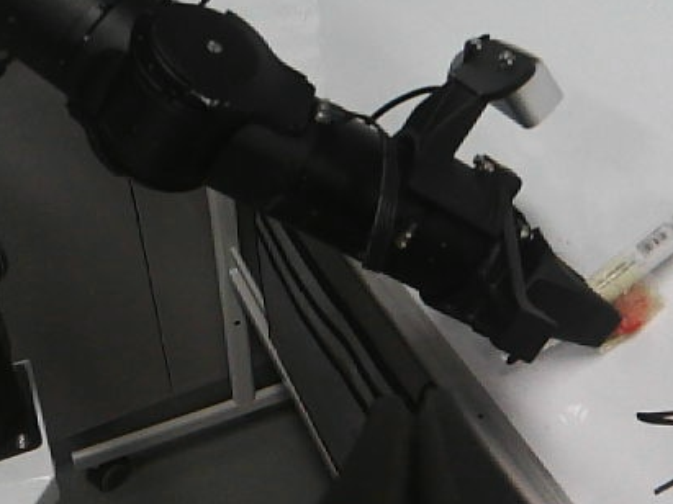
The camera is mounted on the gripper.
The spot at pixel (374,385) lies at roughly 682 mm from the camera.
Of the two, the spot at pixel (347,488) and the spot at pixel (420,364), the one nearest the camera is the spot at pixel (347,488).
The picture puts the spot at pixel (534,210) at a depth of 456 mm.
